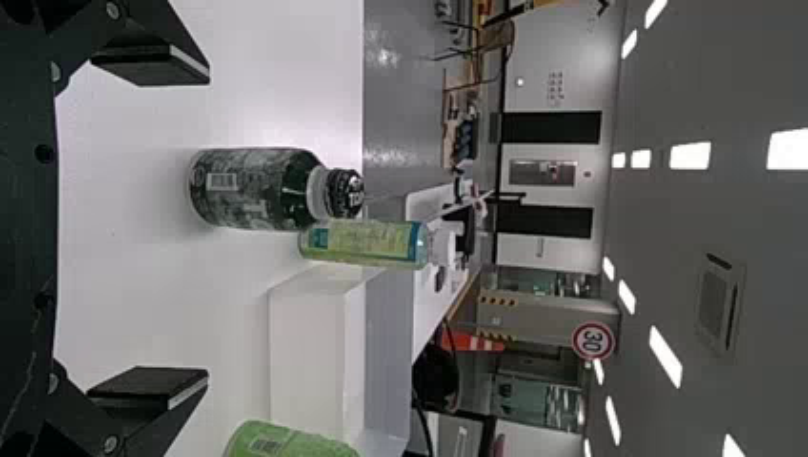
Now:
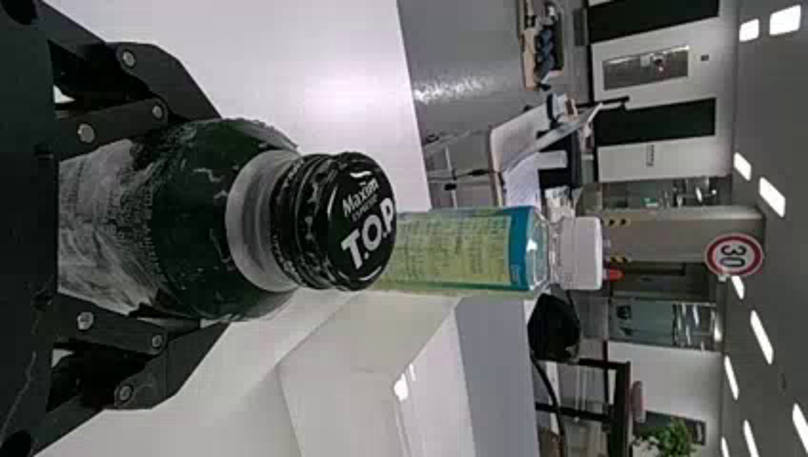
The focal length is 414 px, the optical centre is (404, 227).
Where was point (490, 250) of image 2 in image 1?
[399, 239]
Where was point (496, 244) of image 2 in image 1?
[403, 236]
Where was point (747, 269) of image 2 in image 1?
[602, 353]
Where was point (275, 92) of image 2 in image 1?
[296, 139]
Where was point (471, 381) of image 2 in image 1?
[369, 363]
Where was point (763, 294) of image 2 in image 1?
[618, 382]
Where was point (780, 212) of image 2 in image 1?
[631, 310]
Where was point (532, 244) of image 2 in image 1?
[420, 242]
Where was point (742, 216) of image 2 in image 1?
[605, 310]
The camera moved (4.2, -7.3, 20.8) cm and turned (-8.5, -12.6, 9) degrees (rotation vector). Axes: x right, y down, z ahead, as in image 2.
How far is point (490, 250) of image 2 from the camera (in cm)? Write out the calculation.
In image 1: (399, 239)
Lens distortion: small
With the camera's turn undone = (399, 239) rotated by (8.5, 12.6, -9) degrees = (488, 170)
Parallax in y = 170 - 250 = -80 px
Pixels from centre = 170 - 227 = -57 px
Depth = (focal length * move down - pixels from centre * move ahead) / parallax = (414 * (-7.3) - (-57) * 20.8) / (-80) = (-3022.2 - (-1185.6)) / (-80) = -1836.6 / (-80) = 23.0 cm
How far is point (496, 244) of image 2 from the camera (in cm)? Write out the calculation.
In image 1: (403, 236)
Lens distortion: small
With the camera's turn undone = (403, 236) rotated by (8.5, 12.6, -9) degrees = (492, 166)
Parallax in y = 166 - 244 = -78 px
Pixels from centre = 166 - 227 = -61 px
Depth = (focal length * move down - pixels from centre * move ahead) / parallax = (414 * (-7.3) - (-61) * 20.8) / (-78) = (-3022.2 - (-1268.8)) / (-78) = -1753.4 / (-78) = 22.5 cm
